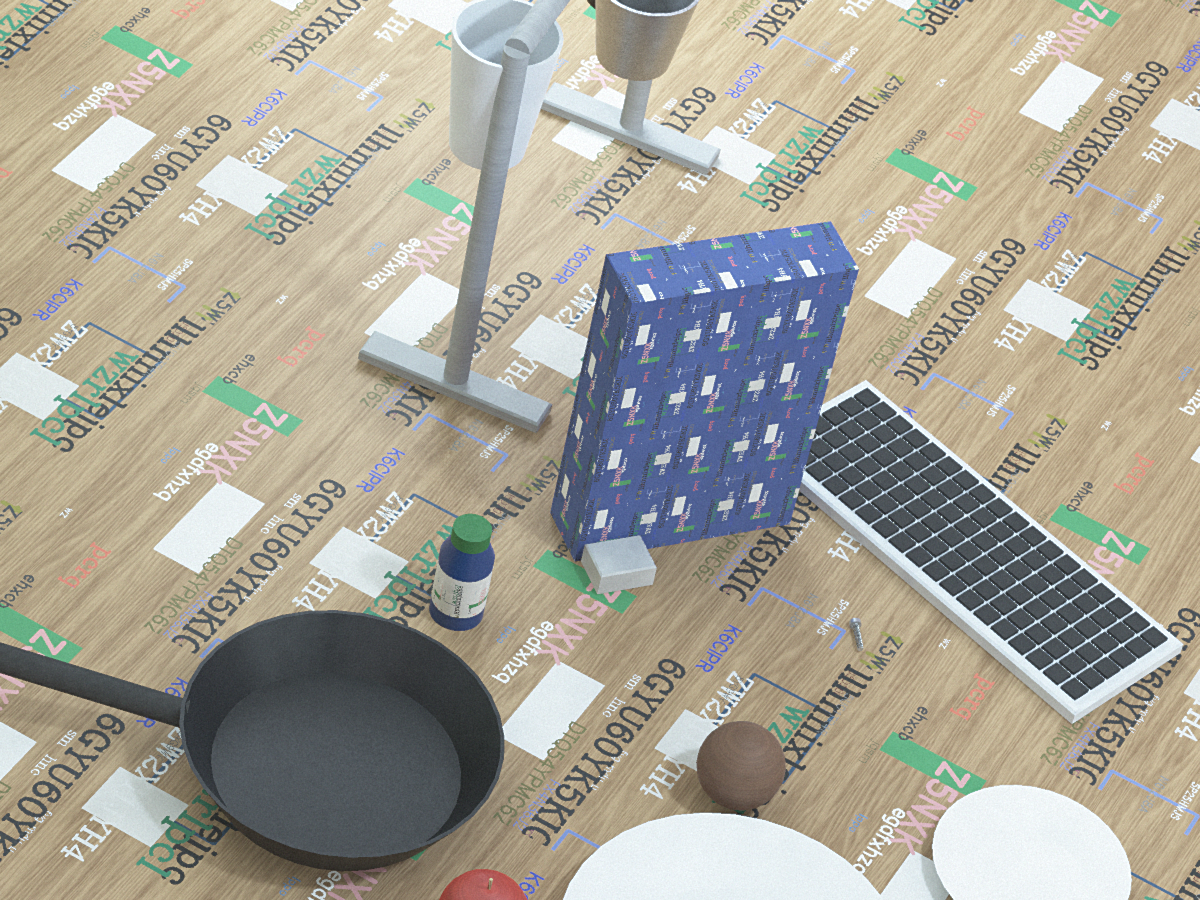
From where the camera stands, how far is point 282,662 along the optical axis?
3.248 m

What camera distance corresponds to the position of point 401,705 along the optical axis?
325.1 cm

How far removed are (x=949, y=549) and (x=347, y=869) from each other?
23.79 inches

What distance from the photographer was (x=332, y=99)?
374.0cm

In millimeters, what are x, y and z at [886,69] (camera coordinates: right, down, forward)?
(258, -342, 3890)

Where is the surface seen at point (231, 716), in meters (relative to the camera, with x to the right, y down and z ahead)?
(-0.274, 0.198, 3.217)

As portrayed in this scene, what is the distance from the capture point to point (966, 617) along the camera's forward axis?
11.146 ft

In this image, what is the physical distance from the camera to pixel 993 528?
3468mm

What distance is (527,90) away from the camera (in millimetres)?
3293

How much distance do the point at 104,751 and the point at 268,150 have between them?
69.6 centimetres

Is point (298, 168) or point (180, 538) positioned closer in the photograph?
point (180, 538)

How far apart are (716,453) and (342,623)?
0.329 metres

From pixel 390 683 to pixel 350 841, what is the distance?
15.8cm

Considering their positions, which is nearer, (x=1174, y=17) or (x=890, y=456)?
(x=890, y=456)

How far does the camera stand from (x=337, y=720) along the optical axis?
323.1cm

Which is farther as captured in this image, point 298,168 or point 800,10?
point 800,10

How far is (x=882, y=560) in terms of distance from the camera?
11.294ft
